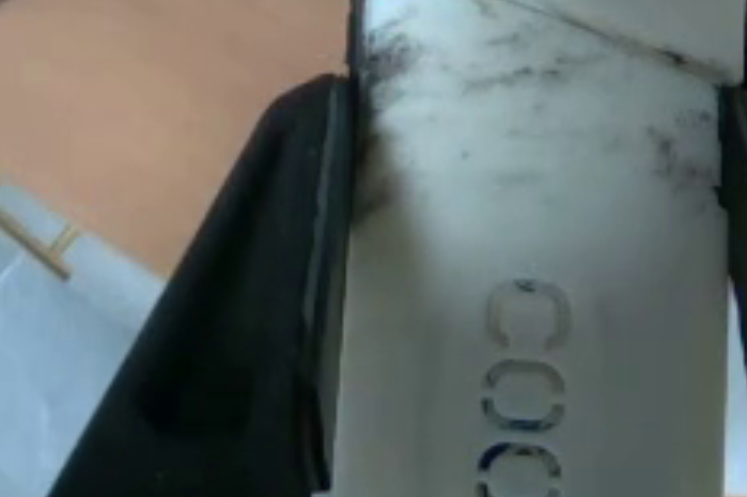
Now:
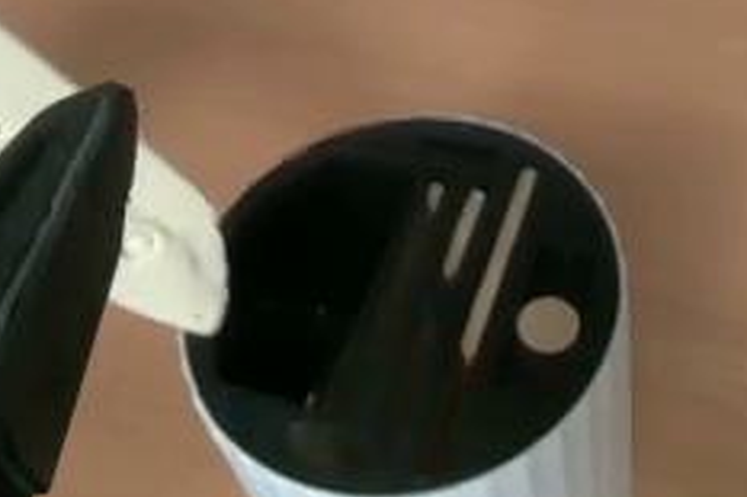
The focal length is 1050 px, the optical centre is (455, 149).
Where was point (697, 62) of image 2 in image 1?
out of view
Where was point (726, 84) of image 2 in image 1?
out of view
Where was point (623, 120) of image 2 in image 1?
out of view
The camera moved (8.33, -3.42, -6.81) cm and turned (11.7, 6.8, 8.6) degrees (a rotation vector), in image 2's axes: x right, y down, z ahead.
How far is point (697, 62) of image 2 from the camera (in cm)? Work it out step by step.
Same point in image 1: out of view, so can't triangulate
Depth ≈ 68.3 cm
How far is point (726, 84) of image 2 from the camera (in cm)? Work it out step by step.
Same point in image 1: out of view, so can't triangulate
Depth ≈ 66.9 cm
